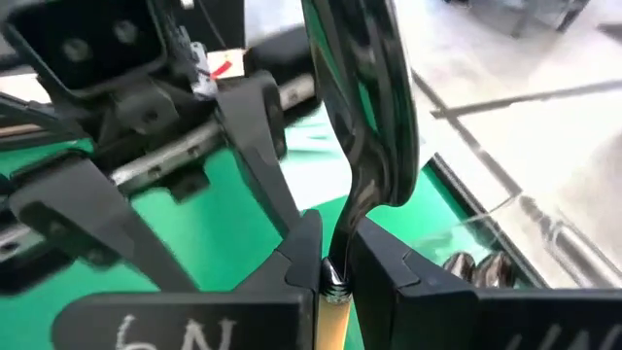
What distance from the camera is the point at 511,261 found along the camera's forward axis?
395 mm

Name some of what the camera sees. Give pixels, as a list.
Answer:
- orange-handled spoon (362, 126)

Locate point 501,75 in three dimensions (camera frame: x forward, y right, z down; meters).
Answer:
(2.240, 1.375, -0.701)

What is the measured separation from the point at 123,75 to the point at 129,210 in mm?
58

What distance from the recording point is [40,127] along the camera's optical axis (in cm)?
44.8

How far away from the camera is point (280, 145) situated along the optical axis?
173 mm

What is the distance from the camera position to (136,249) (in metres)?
0.115

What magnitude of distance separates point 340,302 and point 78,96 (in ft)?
0.418

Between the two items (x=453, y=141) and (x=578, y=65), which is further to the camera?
(x=578, y=65)

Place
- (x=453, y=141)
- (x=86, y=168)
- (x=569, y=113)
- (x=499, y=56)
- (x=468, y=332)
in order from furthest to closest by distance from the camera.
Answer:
1. (x=499, y=56)
2. (x=569, y=113)
3. (x=453, y=141)
4. (x=86, y=168)
5. (x=468, y=332)

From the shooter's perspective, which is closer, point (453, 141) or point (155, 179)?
point (155, 179)

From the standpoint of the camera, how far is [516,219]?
1.183 ft

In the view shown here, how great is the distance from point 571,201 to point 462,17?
1.932 m

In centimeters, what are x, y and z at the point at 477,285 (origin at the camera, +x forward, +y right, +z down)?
(36.0, 19.3, 12.8)

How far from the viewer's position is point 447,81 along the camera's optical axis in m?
2.126

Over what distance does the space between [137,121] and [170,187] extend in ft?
0.132

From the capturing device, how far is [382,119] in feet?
0.226

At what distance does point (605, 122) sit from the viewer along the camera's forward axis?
6.650ft
